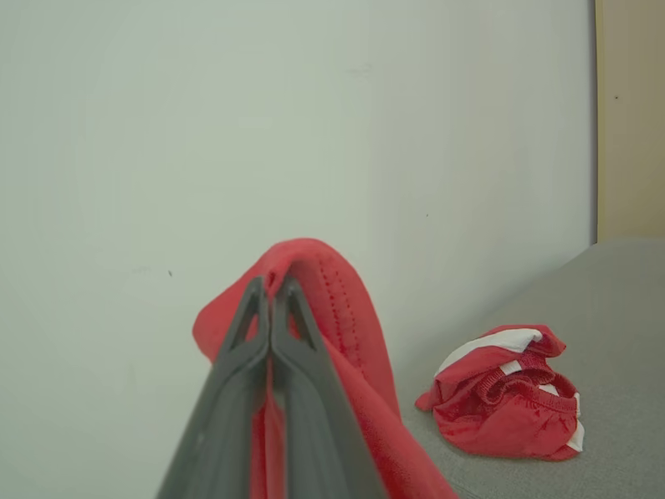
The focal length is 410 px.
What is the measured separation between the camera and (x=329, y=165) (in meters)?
0.710

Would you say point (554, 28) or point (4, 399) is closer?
point (4, 399)

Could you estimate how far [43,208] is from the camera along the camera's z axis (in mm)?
421

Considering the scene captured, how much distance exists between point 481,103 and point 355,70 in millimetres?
396

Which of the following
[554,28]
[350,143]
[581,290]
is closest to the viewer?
[350,143]

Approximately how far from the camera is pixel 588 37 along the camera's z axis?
1372 millimetres

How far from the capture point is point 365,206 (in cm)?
77.6

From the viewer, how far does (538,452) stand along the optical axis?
0.471 metres

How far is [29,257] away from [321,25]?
550 millimetres

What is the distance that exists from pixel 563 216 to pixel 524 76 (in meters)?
0.489

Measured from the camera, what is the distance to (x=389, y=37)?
76.7 cm

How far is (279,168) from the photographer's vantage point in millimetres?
641

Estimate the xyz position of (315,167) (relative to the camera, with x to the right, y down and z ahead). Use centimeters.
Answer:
(-2.8, -13.8, 69.0)

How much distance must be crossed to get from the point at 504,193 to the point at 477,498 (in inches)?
32.44

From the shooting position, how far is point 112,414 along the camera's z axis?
0.481 m

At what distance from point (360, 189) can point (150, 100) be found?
15.70 inches

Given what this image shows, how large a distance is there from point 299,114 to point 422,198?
1.148ft

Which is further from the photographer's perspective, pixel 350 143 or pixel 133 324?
pixel 350 143

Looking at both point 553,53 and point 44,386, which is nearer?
point 44,386

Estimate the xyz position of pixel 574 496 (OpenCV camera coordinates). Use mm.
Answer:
(252, 257, 433)

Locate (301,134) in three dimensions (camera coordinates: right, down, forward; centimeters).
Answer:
(-4.9, -18.5, 66.2)

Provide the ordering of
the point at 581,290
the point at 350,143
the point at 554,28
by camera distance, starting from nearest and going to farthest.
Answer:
the point at 350,143 < the point at 581,290 < the point at 554,28

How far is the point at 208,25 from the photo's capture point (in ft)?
1.771
